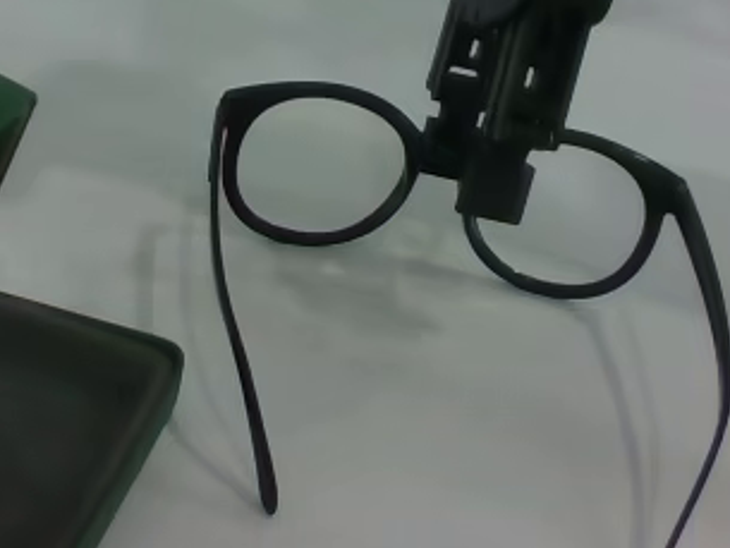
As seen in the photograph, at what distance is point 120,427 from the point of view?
1.135ft

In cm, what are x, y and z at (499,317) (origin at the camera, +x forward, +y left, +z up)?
(45.8, -4.1, -1.3)

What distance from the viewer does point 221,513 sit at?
347 mm

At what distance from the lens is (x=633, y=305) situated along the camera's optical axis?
48.5 centimetres

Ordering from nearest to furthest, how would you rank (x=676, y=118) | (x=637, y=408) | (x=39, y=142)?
(x=637, y=408), (x=39, y=142), (x=676, y=118)

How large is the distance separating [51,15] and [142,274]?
212 millimetres

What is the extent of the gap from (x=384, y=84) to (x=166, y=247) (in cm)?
19.0

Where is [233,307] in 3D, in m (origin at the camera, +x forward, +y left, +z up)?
(0.430, 0.039, -0.010)

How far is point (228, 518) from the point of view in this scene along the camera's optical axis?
34.6cm

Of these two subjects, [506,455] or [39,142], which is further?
[39,142]

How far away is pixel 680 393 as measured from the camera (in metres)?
0.442

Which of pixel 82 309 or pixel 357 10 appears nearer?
pixel 82 309

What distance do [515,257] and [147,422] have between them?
0.601ft

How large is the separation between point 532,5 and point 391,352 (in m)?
0.107

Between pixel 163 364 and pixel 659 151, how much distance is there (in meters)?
0.301

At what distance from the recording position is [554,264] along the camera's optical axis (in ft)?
1.634

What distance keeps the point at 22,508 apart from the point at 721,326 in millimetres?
238

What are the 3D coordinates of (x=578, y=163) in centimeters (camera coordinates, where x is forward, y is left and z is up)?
(57.9, -8.3, 4.3)

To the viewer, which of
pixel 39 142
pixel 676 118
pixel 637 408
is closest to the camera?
pixel 637 408

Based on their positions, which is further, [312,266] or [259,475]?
[312,266]

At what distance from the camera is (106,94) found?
0.544m

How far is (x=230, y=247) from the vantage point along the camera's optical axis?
461 mm

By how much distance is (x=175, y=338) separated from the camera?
1.338 feet
